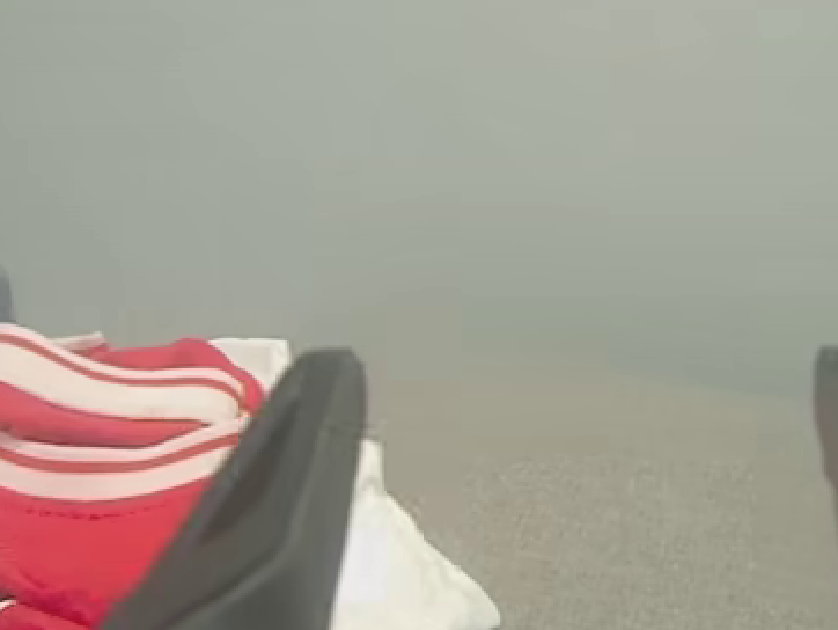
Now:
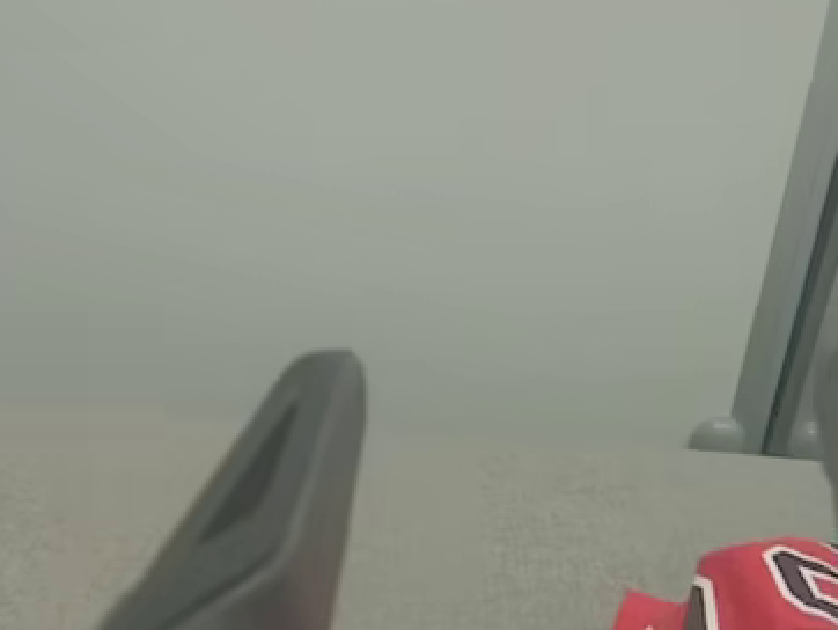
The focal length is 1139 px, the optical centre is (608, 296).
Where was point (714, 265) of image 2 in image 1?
out of view
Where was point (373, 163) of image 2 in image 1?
out of view
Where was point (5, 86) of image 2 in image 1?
[562, 127]
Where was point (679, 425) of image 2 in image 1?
out of view
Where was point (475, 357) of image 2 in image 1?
out of view
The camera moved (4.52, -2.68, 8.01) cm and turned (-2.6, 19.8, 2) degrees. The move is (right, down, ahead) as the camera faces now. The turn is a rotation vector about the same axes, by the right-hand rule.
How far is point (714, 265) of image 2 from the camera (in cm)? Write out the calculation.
Match in image 1: out of view, so can't triangulate
Depth ≈ 75.8 cm
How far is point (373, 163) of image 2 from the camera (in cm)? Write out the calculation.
Match in image 1: out of view, so can't triangulate
Depth ≈ 70.0 cm
